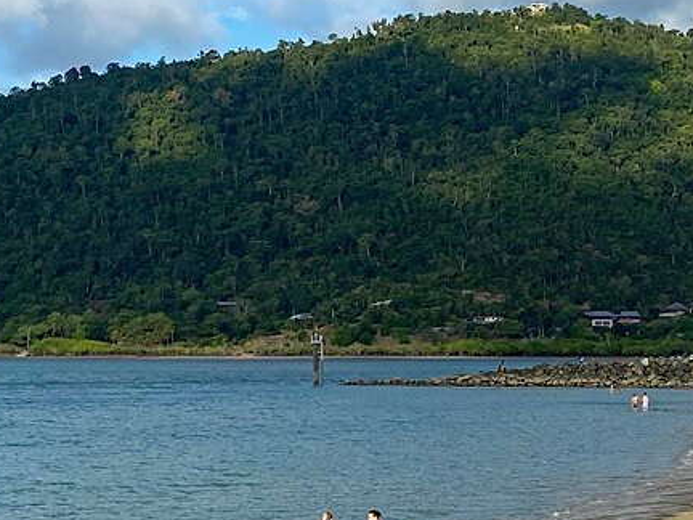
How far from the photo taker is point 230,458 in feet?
184

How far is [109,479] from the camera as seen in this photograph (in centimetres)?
4847

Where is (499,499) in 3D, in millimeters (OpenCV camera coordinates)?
(4036, 6320, 38694)

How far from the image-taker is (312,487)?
4404 centimetres

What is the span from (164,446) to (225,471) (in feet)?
43.1

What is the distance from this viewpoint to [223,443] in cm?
6420

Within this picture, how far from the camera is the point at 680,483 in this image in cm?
3923

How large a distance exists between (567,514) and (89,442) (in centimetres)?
3739

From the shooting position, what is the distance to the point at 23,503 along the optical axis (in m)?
41.9

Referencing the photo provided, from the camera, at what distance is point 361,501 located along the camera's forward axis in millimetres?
39648

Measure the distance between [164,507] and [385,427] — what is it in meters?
36.8

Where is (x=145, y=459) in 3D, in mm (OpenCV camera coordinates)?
(-7642, 7587, 56027)

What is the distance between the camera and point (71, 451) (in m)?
61.9

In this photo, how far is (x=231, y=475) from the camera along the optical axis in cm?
4829

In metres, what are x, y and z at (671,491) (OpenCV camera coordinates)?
(8.24, 5.88, 37.18)
